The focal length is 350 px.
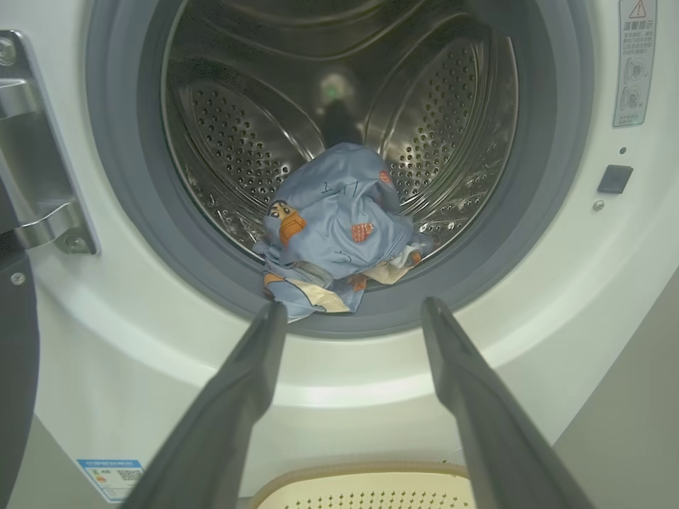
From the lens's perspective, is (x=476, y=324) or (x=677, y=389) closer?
(x=476, y=324)

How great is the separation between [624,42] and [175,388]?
1.455ft

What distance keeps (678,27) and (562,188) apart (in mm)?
120

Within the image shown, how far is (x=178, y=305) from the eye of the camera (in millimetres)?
300

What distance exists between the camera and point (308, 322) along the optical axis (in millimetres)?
319

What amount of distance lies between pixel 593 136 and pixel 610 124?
14 millimetres

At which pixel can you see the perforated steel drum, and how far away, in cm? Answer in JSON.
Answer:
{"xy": [229, 142], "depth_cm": 59.1}

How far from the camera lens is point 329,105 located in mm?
559

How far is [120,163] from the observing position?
23.7 centimetres

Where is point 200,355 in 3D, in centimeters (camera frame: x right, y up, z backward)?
(-13.0, -9.5, -32.8)

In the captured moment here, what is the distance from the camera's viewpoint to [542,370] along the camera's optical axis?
1.135 ft

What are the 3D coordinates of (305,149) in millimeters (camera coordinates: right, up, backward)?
(-56, 176, -595)

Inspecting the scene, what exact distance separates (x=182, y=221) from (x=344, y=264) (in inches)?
5.62

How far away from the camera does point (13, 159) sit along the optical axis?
0.705 feet

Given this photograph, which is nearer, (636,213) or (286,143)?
(636,213)

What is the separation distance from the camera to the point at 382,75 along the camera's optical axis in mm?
541

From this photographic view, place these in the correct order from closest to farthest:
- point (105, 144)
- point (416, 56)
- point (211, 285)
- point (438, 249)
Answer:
1. point (105, 144)
2. point (211, 285)
3. point (438, 249)
4. point (416, 56)

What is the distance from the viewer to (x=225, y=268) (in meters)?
0.303
